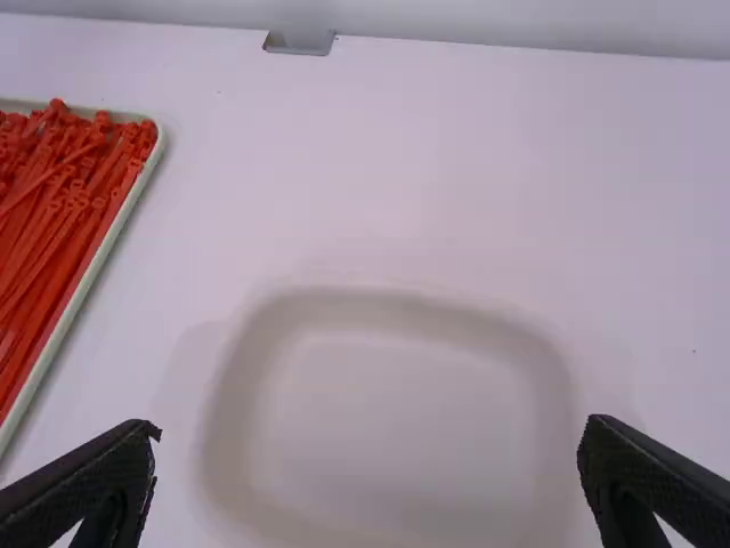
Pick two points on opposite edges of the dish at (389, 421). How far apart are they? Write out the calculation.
Real size: about 18.4 cm
Opposite edges: (207, 412), (574, 432)
Size in pixels = sqrt((574 - 207)^2 + (432 - 412)^2) = 368 px
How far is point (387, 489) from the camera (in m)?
0.237
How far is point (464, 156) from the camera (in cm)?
34.0
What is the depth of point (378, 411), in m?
0.256
